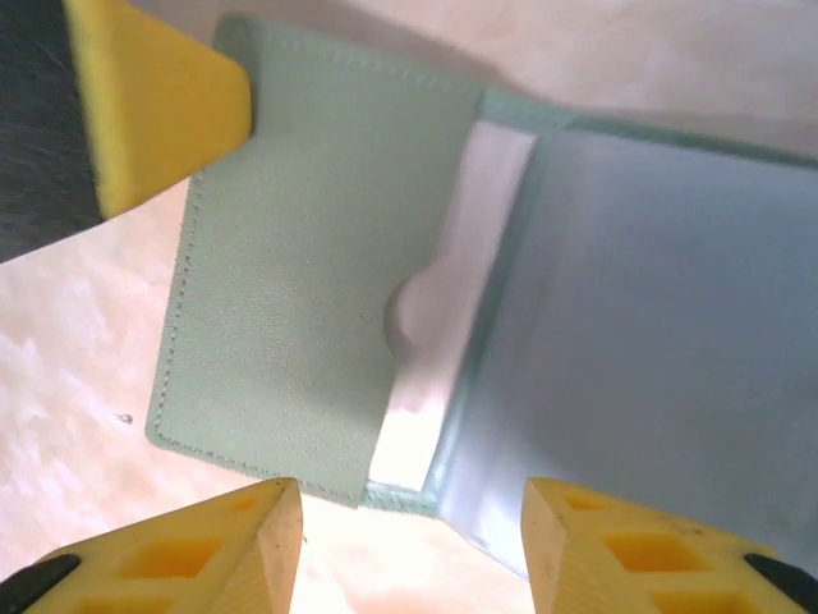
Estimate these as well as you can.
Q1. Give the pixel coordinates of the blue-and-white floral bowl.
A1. The camera can't see the blue-and-white floral bowl from here.

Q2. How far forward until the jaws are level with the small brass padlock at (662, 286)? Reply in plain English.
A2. I'd need a view that shows the small brass padlock, and this one doesn't.

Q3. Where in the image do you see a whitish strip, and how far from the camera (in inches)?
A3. (447, 307), 4.9 in

